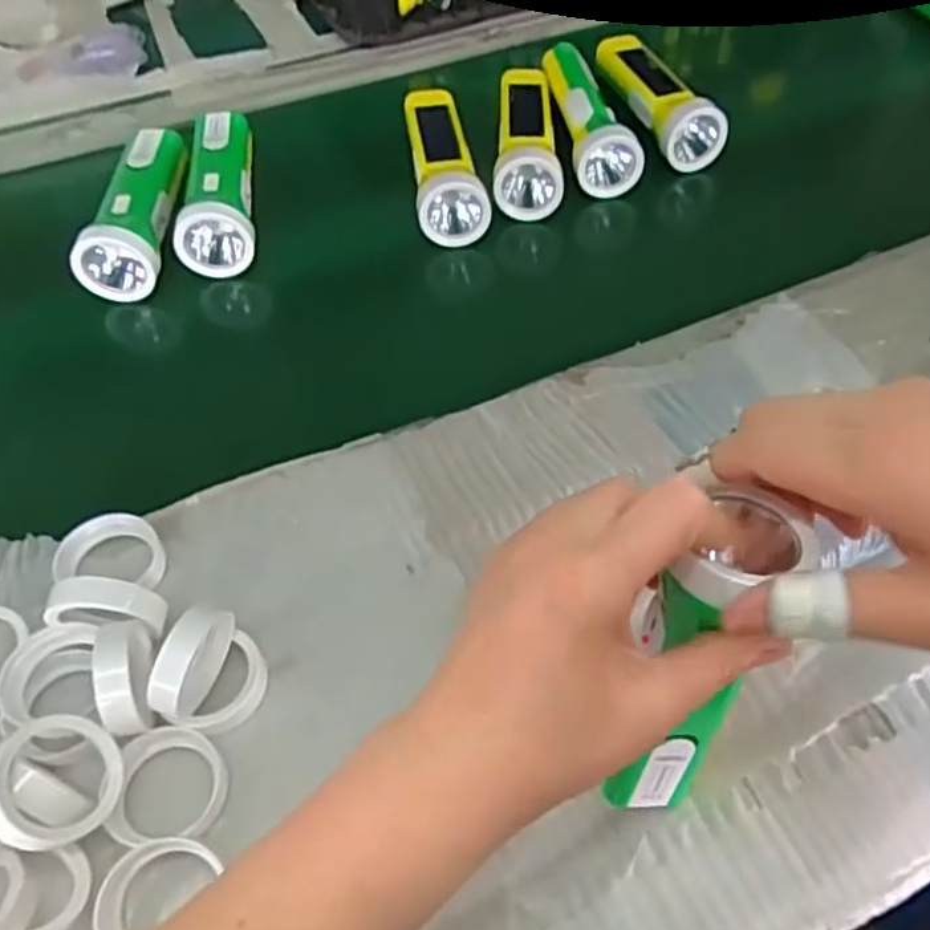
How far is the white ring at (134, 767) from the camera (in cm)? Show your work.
Edges: (109, 835), (213, 743)
Actual size ~ 6.4 cm
Apparent size = sqrt((213 - 109)**2 + (835 - 743)**2) = 139 px
Focal length ~ 820 px
Distance = focal length * actual size / apparent size = 820 * 6.4 / 139 = 37.8 cm
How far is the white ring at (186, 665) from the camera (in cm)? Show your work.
Edges: (221, 610), (166, 720)
Actual size ~ 5.8 cm
Apparent size = sqrt((221 - 166)**2 + (720 - 610)**2) = 123 px
Distance = focal length * actual size / apparent size = 820 * 5.8 / 123 = 38.7 cm
